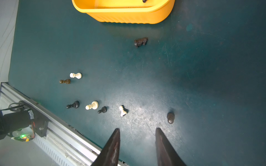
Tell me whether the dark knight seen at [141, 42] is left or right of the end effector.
Right
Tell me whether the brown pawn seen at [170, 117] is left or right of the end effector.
Right
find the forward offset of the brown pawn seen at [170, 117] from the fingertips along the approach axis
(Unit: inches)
About 3.2 in
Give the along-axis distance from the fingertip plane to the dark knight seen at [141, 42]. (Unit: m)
About 0.183 m
